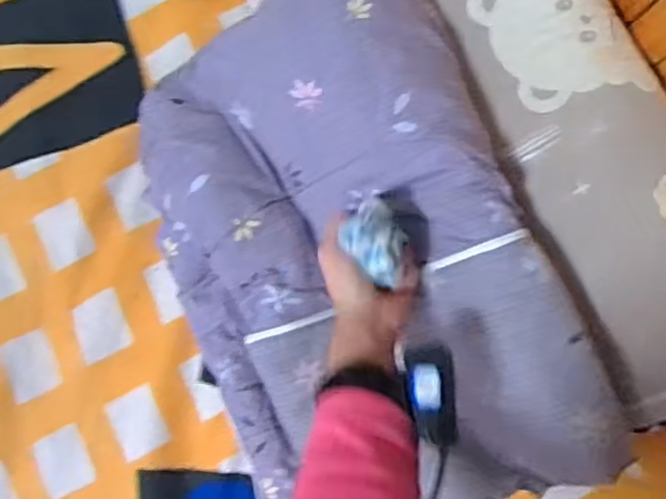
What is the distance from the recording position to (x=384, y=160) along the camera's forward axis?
2.085 feet

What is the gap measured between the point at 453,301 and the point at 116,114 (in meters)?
0.478

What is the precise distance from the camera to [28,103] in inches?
32.42

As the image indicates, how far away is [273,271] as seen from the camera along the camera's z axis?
69.5 centimetres

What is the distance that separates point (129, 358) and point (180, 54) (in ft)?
1.096

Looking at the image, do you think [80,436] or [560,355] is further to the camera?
[80,436]

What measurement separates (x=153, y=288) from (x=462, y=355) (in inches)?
13.63

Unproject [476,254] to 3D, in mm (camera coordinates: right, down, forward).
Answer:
(118, 4, 625)

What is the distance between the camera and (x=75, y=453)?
771 millimetres

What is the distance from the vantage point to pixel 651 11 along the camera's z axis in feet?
2.143

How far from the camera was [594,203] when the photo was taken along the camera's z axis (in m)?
0.637

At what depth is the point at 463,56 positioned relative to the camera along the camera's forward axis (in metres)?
0.681

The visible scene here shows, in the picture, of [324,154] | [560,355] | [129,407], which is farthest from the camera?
[129,407]

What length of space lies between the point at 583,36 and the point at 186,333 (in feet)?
1.577

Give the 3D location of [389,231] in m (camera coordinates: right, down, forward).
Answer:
(0.044, -0.014, 0.588)

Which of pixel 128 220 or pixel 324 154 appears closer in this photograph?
pixel 324 154

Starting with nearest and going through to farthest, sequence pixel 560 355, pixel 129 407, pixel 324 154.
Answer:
pixel 560 355
pixel 324 154
pixel 129 407

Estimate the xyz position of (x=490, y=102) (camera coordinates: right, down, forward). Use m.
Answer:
(0.140, -0.131, 0.674)

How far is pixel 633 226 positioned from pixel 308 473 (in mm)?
340

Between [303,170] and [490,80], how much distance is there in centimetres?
18.4

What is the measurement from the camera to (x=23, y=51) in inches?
31.59

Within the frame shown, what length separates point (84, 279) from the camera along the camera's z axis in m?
0.788

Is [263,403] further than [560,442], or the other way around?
[263,403]
